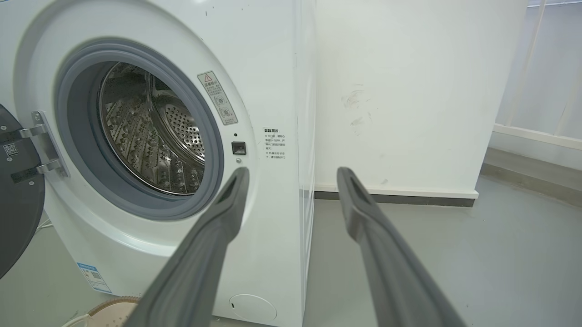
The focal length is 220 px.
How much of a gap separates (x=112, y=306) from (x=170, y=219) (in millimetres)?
246

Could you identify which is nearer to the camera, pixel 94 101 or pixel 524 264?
pixel 94 101

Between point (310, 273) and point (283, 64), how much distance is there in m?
0.644

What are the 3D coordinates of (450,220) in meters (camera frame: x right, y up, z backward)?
(0.656, -0.240, -0.901)

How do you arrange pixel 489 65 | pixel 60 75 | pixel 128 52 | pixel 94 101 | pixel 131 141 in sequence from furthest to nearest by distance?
pixel 489 65 → pixel 131 141 → pixel 94 101 → pixel 60 75 → pixel 128 52

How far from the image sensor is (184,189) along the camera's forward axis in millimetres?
598

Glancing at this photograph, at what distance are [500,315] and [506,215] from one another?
0.536m

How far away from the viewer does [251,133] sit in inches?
13.86

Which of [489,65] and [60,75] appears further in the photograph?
[489,65]

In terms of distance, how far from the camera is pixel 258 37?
28.1 centimetres

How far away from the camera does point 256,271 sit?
0.464 meters

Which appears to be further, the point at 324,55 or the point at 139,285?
the point at 324,55

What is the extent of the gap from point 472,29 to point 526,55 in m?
0.713

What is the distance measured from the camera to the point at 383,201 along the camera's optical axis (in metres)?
1.010

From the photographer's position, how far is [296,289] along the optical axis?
0.470m

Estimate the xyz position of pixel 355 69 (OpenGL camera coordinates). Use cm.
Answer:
(24.6, 34.6, -83.7)

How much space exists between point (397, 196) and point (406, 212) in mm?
74

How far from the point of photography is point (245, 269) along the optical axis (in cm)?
46.5

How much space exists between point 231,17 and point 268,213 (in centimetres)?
29.7

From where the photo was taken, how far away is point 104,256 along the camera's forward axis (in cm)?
53.6

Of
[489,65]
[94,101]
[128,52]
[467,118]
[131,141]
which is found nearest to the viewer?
[128,52]

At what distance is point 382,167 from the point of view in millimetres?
958

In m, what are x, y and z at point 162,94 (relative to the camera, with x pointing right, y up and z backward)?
(-0.435, 0.230, -0.759)
